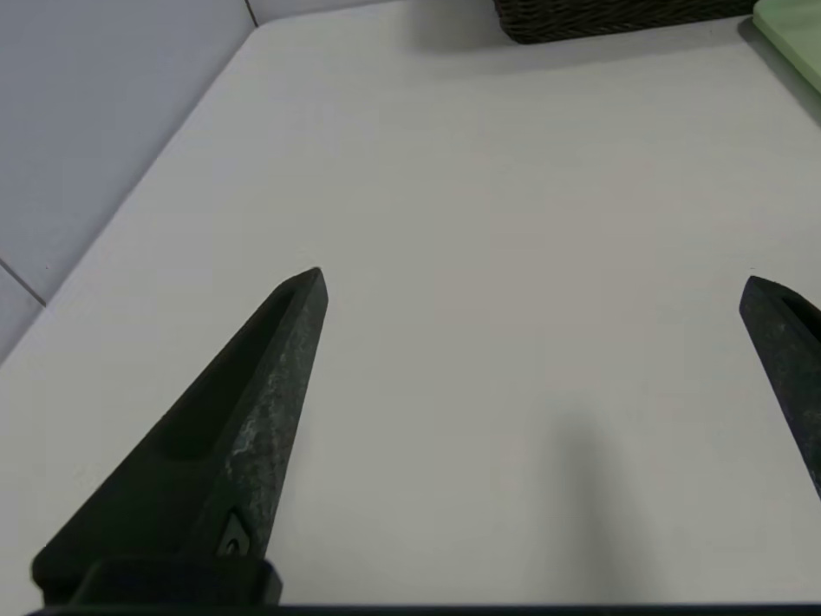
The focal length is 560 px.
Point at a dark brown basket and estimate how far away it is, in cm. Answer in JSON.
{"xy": [557, 18], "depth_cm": 41.3}
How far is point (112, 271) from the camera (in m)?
0.304
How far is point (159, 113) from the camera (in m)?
0.404
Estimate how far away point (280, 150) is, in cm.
37.0
